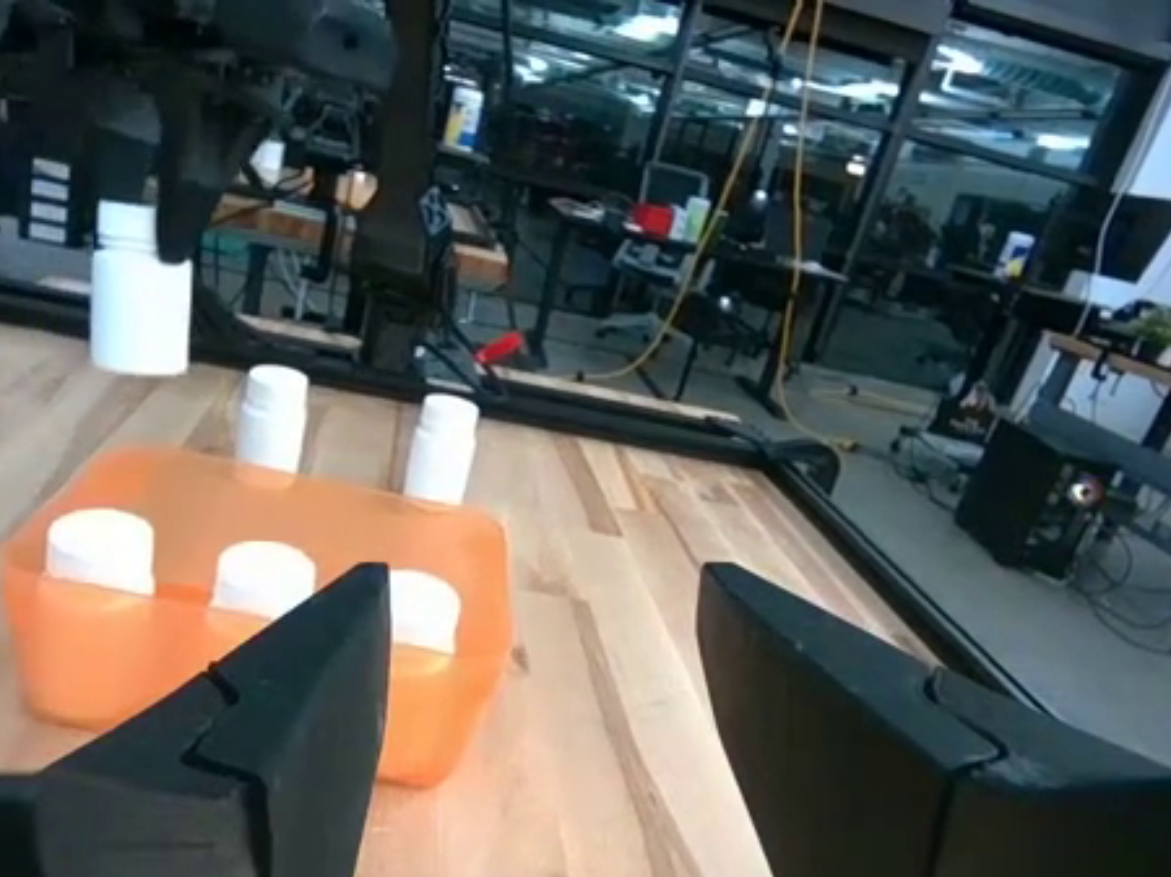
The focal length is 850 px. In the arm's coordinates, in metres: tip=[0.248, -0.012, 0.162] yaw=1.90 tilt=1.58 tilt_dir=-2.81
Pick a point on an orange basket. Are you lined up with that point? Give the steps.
Orange basket: at (110, 646)
Spot straight below the gripper: below the image
Error right in the image ≈ -0.119 m
Error up in the image ≈ 0.158 m
Image right, in the arm's axes = (cos(yaw), sin(yaw)) = (cos(1.90), sin(1.90)) = (-0.323, 0.946)
Image up, in the arm's axes = (-sin(yaw), cos(yaw)) = (-0.946, -0.323)
Move = error right · image right + error up · image up = -0.119 · (-0.323, 0.946) + 0.158 · (-0.946, -0.323) = (-0.111, -0.164) m
Target = tip + move = (0.248, -0.012) + (-0.111, -0.164) = (0.137, -0.176) m
Distance to move = √((-0.111)² + (-0.164)²) = 0.198 m
Lined up (within 0.02 m)? 0.198 ≥ 0.02, so no
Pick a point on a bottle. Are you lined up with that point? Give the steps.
Bottle: at (139, 287)
Spot straight below the gripper: below the image
Error right in the image ≈ -0.159 m
Error up in the image ≈ 0.274 m
Image right, in the arm's axes = (cos(yaw), sin(yaw)) = (cos(1.90), sin(1.90)) = (-0.323, 0.946)
Image up, in the arm's axes = (-sin(yaw), cos(yaw)) = (-0.946, -0.323)
Move = error right · image right + error up · image up = -0.159 · (-0.323, 0.946) + 0.274 · (-0.946, -0.323) = (-0.208, -0.239) m
Target = tip + move = (0.248, -0.012) + (-0.208, -0.239) = (0.040, -0.251) m
Distance to move = √((-0.208)² + (-0.239)²) = 0.317 m
Lined up (within 0.02 m)? 0.317 ≥ 0.02, so no
